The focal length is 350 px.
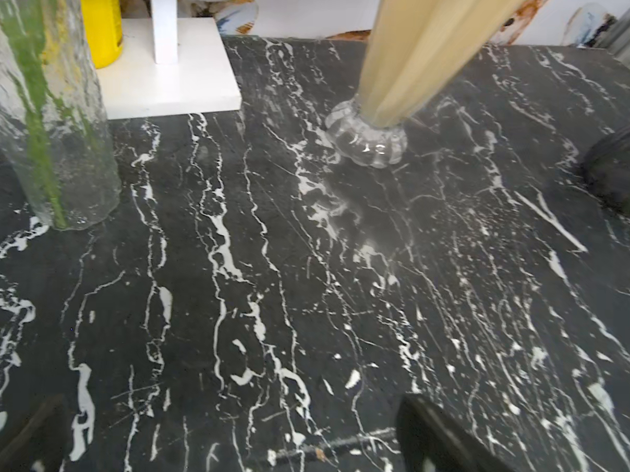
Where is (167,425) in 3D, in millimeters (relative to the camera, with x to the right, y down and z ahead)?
(-97, 116, 218)

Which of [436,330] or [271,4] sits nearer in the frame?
[436,330]

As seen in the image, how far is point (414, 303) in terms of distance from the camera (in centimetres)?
32.6

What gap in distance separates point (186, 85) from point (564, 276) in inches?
16.26

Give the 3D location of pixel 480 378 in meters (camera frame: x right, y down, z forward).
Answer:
(0.120, 0.101, 0.312)

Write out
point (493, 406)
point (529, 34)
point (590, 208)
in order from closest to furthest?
point (493, 406) < point (590, 208) < point (529, 34)

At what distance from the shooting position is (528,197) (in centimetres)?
44.2

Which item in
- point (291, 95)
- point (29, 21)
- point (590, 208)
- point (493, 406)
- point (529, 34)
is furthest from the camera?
point (529, 34)

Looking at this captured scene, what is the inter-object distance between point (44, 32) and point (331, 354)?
0.27m

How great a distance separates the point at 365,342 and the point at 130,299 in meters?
0.18

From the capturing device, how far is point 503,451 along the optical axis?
28.9cm

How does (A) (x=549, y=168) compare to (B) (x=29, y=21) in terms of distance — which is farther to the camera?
(A) (x=549, y=168)

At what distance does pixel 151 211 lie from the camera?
0.939 feet

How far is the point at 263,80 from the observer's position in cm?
41.8

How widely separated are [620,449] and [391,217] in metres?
0.22

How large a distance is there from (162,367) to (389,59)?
11.60 inches

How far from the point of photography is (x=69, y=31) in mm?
154

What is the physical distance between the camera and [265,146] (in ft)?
1.20

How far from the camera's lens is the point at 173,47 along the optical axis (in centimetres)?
34.8

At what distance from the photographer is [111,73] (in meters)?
0.33

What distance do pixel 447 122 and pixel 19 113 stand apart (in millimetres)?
454

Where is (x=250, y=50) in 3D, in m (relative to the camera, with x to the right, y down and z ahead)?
(-0.086, -0.229, 0.442)

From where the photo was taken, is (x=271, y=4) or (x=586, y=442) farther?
(x=271, y=4)
